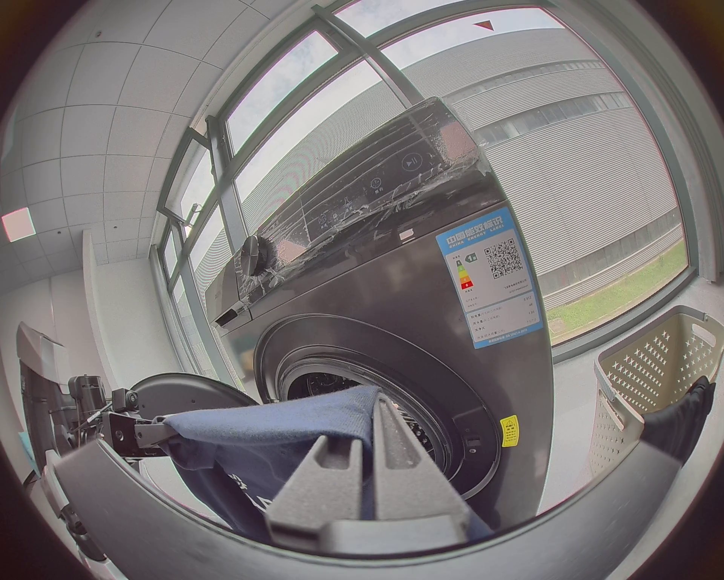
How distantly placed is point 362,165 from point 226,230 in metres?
1.586

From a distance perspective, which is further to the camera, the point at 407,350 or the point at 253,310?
the point at 253,310

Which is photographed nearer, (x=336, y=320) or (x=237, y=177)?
(x=336, y=320)

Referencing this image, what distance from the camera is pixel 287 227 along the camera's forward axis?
8.87 inches

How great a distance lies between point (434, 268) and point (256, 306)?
0.864ft

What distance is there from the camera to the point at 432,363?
187mm

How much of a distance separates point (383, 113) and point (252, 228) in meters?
1.217

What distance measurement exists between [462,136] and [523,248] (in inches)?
4.07

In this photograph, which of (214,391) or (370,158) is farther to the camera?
(214,391)

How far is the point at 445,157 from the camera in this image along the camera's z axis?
0.132m

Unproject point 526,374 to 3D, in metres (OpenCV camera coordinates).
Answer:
(0.155, 0.080, 0.142)

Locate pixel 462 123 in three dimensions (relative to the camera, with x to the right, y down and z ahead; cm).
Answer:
(8.4, -13.9, 12.3)

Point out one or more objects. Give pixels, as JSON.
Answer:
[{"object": "laundry basket", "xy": [649, 361]}, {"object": "dark garment", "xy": [682, 422]}]

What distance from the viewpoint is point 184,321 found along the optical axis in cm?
254.1

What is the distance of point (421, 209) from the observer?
156 mm

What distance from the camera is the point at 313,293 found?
22.8cm

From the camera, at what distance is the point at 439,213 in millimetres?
151

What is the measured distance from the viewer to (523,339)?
0.140 metres
